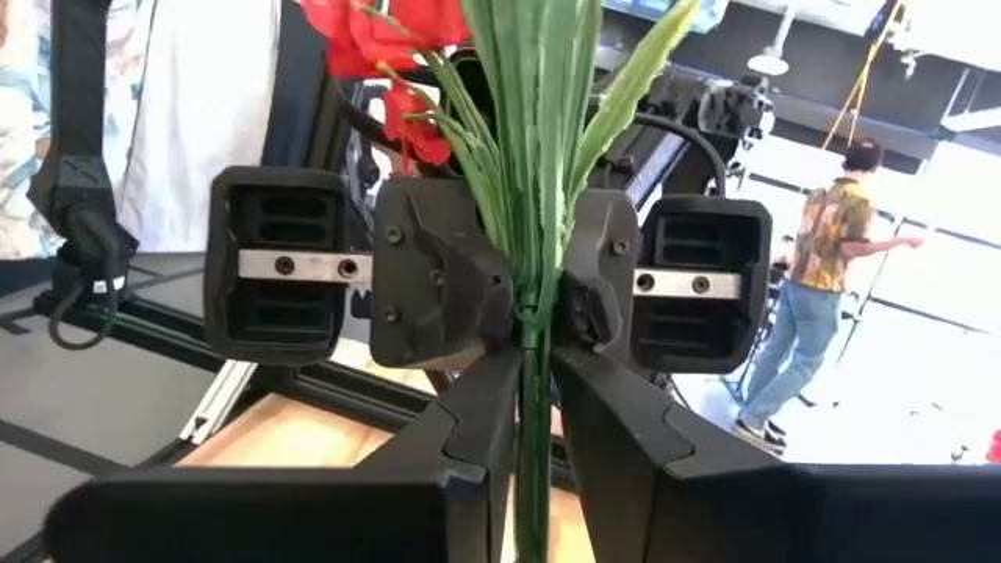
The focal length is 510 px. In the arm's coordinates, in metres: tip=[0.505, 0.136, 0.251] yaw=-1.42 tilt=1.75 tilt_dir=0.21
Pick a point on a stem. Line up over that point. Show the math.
Stem: at (534, 390)
Going straight down, the gripper lands at: (546, 362)
Offset right in the image ≈ -0.002 m
Offset up in the image ≈ -0.004 m
Image right, in the arm's axes = (cos(yaw), sin(yaw)) = (cos(-1.42), sin(-1.42)) = (0.150, -0.989)
Image up, in the arm's axes = (-sin(yaw), cos(yaw)) = (0.989, 0.150)
Move = offset right × image right + offset up × image up = -0.002 × (0.150, -0.989) + (-0.004) × (0.989, 0.150) = (-0.004, 0.001) m
Goal = tip + move = (0.505, 0.136) + (-0.004, 0.001) = (0.501, 0.137) m
Distance to move = √((-0.004)² + 0.001²) = 0.004 m
Lined up to begin with (within 0.02 m)? 0.004 < 0.02, so yes
